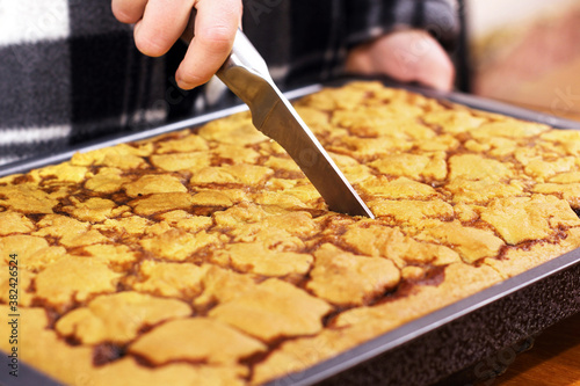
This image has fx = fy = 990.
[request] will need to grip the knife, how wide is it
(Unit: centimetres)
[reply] 2.2cm
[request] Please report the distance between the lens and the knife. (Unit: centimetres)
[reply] 59.1cm
